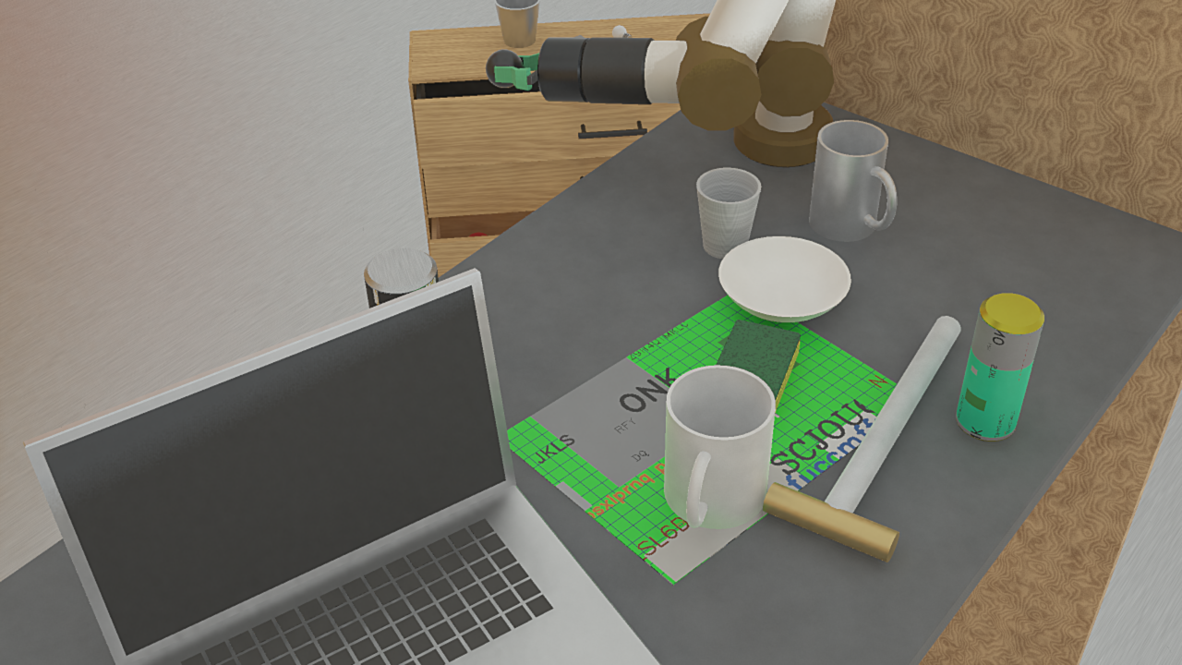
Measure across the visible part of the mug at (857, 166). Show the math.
True size ≈ 12.7 cm
Edges: (849, 241), (862, 122)
Apparent size = √((862 − 849)² + (241 − 122)²) = 120 px
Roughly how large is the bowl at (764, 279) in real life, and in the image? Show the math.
True size ≈ 13.0 cm
Edges: (719, 279), (850, 279)
Apparent size = 850 − 719 = 131 px
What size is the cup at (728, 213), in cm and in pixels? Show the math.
True size ≈ 9.0 cm
Edges: (728, 168), (728, 252)
Apparent size = 252 − 168 = 84 px
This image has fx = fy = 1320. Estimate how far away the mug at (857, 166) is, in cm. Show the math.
Distance = focal length × true size ÷ apparent size = 1320 × 12.7 ÷ 120 = 139.7 cm
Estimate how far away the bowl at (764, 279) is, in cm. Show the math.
Distance = focal length × true size ÷ apparent size = 1320 × 13.0 ÷ 131 = 131.0 cm
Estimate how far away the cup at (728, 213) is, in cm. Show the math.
Distance = focal length × true size ÷ apparent size = 1320 × 9.0 ÷ 84 = 141.4 cm
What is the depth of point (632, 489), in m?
1.139
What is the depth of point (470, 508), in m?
1.112
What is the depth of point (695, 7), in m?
3.836
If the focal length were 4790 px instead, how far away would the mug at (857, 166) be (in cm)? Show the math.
Distance = focal length × true size ÷ apparent size = 4790 × 12.7 ÷ 120 = 506.9 cm
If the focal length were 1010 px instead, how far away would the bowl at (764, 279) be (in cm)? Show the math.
Distance = focal length × true size ÷ apparent size = 1010 × 13.0 ÷ 131 = 100.2 cm
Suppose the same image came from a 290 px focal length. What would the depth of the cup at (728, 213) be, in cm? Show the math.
Distance = focal length × true size ÷ apparent size = 290 × 9.0 ÷ 84 = 31.1 cm
